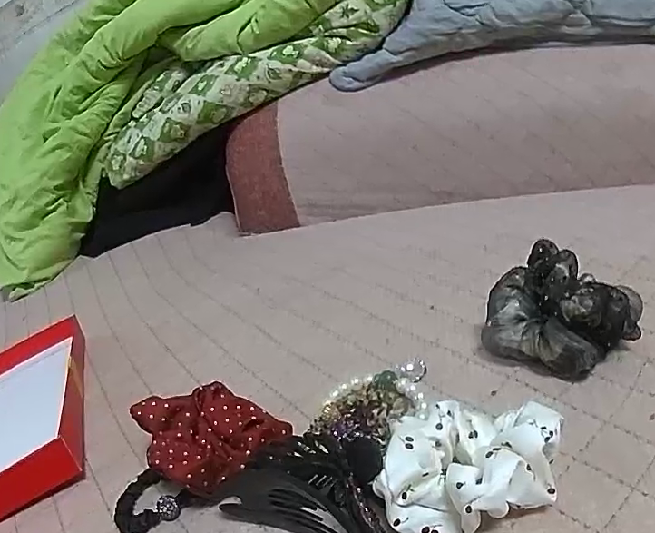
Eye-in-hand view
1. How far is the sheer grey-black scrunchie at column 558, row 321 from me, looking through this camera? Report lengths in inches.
~12.2 inches
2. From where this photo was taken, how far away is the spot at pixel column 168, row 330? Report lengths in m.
~0.512 meters
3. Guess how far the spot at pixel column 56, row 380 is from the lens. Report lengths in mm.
~471 millimeters
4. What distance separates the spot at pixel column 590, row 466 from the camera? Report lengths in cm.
~23.2 centimeters
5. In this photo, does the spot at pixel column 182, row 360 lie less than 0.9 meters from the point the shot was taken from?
yes
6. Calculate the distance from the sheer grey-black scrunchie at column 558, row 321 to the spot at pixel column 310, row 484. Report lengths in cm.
~17.5 centimeters
